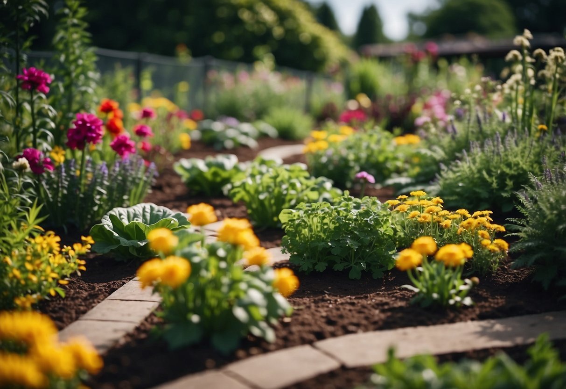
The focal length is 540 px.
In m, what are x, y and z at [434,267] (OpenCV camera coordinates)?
(0.81, 0.39, 2.88)

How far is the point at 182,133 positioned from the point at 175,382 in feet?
20.8

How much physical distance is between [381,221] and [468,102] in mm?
2817

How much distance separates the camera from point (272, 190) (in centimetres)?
470

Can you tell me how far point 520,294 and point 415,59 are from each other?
27.9ft

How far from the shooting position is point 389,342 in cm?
257

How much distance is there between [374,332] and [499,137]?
257 centimetres

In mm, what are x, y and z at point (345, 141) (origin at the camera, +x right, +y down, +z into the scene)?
(735, -622, 6332)

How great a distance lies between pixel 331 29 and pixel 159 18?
2289 centimetres

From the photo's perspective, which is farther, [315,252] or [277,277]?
[315,252]

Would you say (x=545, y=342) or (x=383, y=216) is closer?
(x=545, y=342)

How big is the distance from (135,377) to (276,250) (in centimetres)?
204

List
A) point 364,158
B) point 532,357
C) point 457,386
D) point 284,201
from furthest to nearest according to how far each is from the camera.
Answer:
point 364,158, point 284,201, point 532,357, point 457,386

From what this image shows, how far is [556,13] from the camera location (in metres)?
41.3

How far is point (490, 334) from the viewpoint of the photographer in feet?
8.79

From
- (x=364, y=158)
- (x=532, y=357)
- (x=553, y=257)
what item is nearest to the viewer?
(x=532, y=357)

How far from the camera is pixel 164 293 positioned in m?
2.52

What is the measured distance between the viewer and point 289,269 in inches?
150

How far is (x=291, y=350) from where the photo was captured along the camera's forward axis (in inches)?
96.7

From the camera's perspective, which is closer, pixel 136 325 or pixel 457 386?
pixel 457 386

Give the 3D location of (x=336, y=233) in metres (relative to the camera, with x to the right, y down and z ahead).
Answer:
(0.36, 0.26, 3.62)

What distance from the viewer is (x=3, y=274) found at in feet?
9.18

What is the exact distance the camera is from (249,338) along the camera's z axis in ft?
8.46
